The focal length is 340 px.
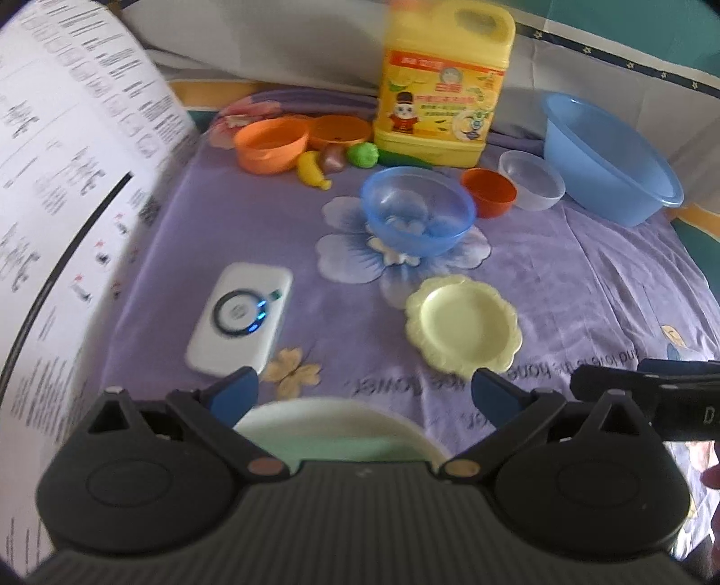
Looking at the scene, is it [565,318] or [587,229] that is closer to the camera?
[565,318]

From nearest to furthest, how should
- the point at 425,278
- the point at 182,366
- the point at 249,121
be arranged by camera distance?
1. the point at 182,366
2. the point at 425,278
3. the point at 249,121

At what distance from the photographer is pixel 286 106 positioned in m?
0.439

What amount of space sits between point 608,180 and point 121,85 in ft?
2.226

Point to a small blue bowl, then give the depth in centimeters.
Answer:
[418, 209], 35.2 centimeters

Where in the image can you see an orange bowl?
[488, 191]

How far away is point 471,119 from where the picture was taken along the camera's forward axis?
1.175ft

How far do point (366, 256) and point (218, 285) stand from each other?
0.132 metres

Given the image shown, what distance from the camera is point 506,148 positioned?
473 millimetres

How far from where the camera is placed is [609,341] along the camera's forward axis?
0.261 meters

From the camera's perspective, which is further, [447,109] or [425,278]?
[447,109]

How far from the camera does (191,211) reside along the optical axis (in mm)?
322

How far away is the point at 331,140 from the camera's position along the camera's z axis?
1.329 ft

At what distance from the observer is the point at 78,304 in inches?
9.24

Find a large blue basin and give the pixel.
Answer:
[607, 157]

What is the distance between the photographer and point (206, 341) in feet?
0.723

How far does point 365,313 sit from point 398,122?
9.71 inches

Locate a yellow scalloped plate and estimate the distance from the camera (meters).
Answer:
(463, 330), 0.258 meters

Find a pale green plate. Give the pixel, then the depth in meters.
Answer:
[333, 427], 0.192 meters

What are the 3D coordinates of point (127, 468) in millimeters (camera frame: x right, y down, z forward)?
(-49, 37, 49)

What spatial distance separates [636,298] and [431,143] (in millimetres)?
318

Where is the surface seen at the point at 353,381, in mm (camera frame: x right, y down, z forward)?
(-6, 64, 227)

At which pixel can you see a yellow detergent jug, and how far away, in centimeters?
(443, 85), 32.4 centimeters
